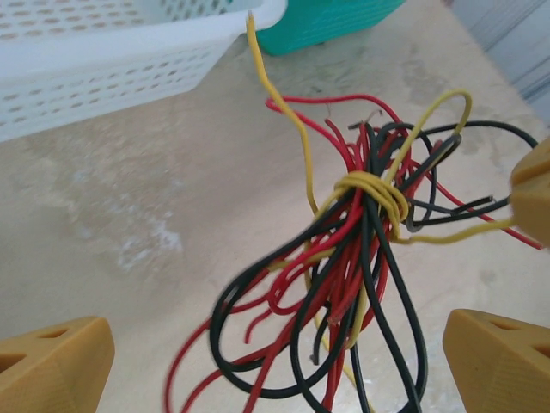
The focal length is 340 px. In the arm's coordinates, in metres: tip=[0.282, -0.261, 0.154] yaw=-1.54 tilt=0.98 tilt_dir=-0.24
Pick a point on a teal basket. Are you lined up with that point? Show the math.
Teal basket: at (310, 21)
Where the gripper would land if lowered vertically: (191, 351)
Offset right in the picture: about 0.060 m
Offset up in the picture: about 0.260 m
Picture right, in the arm's axes = (cos(yaw), sin(yaw)) = (cos(-1.54), sin(-1.54)) = (0.031, -1.000)
Picture up, in the arm's axes = (-sin(yaw), cos(yaw)) = (1.000, 0.031)
Move = offset right * picture right + offset up * picture up = 0.060 * (0.031, -1.000) + 0.260 * (1.000, 0.031) = (0.262, -0.052) m
Target = tip + move = (0.282, -0.261) + (0.262, -0.052) = (0.544, -0.313) m
Length of the move = sqrt(0.262^2 + (-0.052)^2) = 0.267 m
Lined up (within 0.02 m)? 0.267 >= 0.02, so no
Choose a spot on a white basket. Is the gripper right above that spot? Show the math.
White basket: at (81, 59)
Where the gripper would land if lowered vertically: (191, 351)
Offset right in the picture: about -0.078 m
Offset up in the picture: about 0.108 m
Picture right, in the arm's axes = (cos(yaw), sin(yaw)) = (cos(-1.54), sin(-1.54)) = (0.031, -1.000)
Picture up, in the arm's axes = (-sin(yaw), cos(yaw)) = (1.000, 0.031)
Move = offset right * picture right + offset up * picture up = -0.078 * (0.031, -1.000) + 0.108 * (1.000, 0.031) = (0.106, 0.081) m
Target = tip + move = (0.282, -0.261) + (0.106, 0.081) = (0.388, -0.180) m
Length of the move = sqrt(0.106^2 + 0.081^2) = 0.133 m
Lined up (within 0.02 m)? 0.133 >= 0.02, so no
